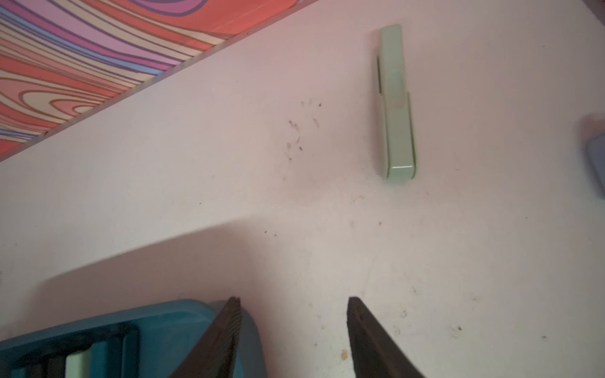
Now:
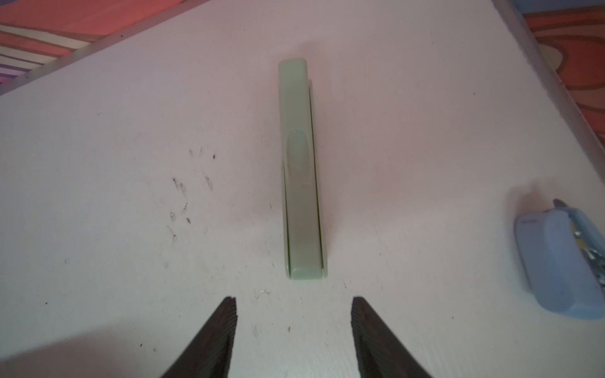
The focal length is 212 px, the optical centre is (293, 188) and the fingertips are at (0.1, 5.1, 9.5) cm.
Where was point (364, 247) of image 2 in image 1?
[444, 165]
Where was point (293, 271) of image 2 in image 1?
[391, 169]
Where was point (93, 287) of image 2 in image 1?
[232, 193]
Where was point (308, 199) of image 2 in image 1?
[404, 118]
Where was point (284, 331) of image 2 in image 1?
[375, 225]
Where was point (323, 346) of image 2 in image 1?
[408, 236]
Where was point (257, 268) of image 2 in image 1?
[354, 180]
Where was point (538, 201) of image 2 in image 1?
out of view
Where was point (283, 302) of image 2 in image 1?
[375, 204]
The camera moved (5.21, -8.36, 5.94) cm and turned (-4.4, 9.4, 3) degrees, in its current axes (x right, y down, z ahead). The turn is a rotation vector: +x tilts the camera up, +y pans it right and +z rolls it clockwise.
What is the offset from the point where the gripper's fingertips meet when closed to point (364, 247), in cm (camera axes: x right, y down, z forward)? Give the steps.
In image 1: (444, 165)
Lens distortion: small
With the camera's turn undone = (444, 165) rotated by (4.4, -9.4, -3) degrees = (396, 145)
Shift in y = 145 - 247 = -102 px
Pixels from centre = 145 - 188 = -43 px
Depth = (focal length · move down - pixels from centre · move ahead) / shift = (212 · (-8.36) - (-43) · 5.94) / (-102) = (-1772.32 - (-255.42)) / (-102) = -1516.9 / (-102) = 14.9 cm
Right of the camera ≈ 4.9 cm
Down from the camera ≈ 3.9 cm
From the fingertips = (right, down, depth) - fingertips = (4.9, 3.9, 14.9) - (0.1, 5.1, 9.5) = (4.8, -1.2, 5.4) cm
Would closing now pinch that exact spot? no
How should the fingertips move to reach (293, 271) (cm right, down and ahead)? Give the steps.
In image 1: (391, 169)
Lens distortion: small
With the camera's turn undone = (391, 169) rotated by (4.4, -9.4, -3) degrees = (351, 150)
Shift in y = 150 - 271 = -121 px
Pixels from centre = 150 - 188 = -38 px
Depth = (focal length · move down - pixels from centre · move ahead) / shift = (212 · (-8.36) - (-38) · 5.94) / (-121) = (-1772.32 - (-225.72)) / (-121) = -1546.6 / (-121) = 12.8 cm
Right of the camera ≈ 0.0 cm
Down from the camera ≈ 4.6 cm
From the fingertips = (right, down, depth) - fingertips = (0.0, 4.6, 12.8) - (0.1, 5.1, 9.5) = (-0.1, -0.5, 3.3) cm
Would closing now pinch that exact spot? no
